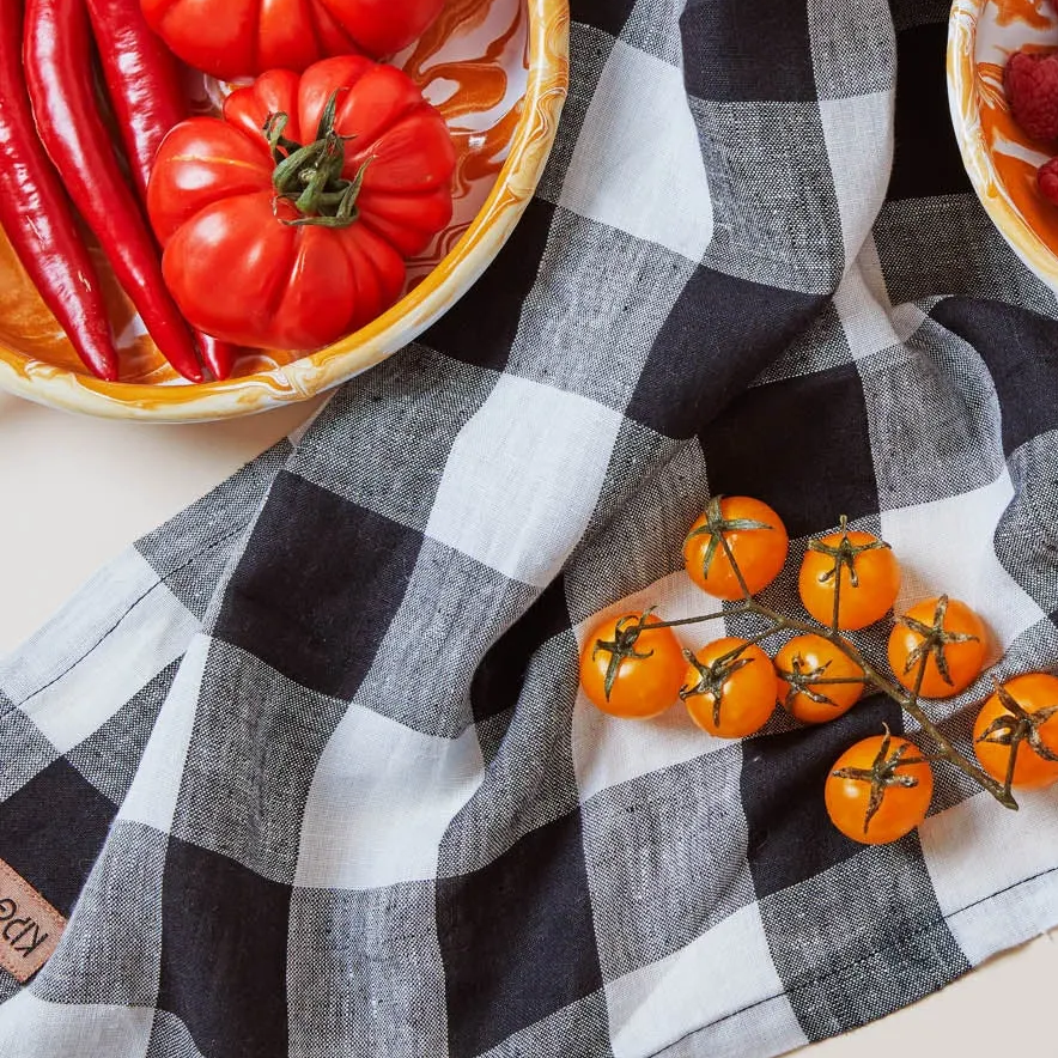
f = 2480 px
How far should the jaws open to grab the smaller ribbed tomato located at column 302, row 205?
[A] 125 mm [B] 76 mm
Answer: B
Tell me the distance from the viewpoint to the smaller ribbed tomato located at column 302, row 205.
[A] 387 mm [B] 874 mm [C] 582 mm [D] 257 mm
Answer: C
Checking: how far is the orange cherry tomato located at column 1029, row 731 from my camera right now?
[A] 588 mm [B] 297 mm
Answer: A
